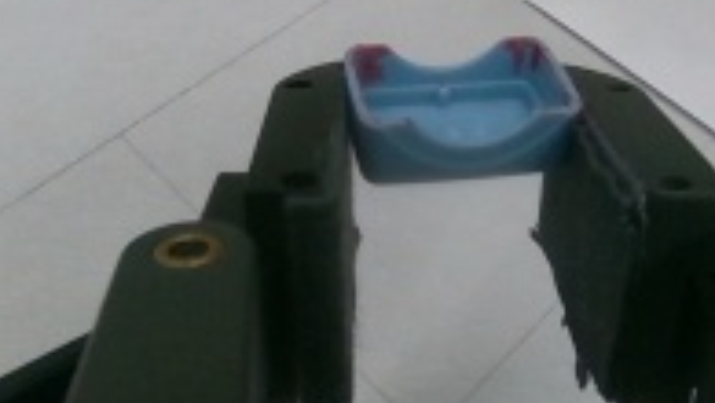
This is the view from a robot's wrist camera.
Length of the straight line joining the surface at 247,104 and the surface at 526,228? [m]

0.07

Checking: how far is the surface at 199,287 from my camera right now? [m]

0.07

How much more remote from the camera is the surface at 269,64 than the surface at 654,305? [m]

0.10

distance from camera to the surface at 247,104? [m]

0.18

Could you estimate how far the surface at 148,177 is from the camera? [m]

0.17

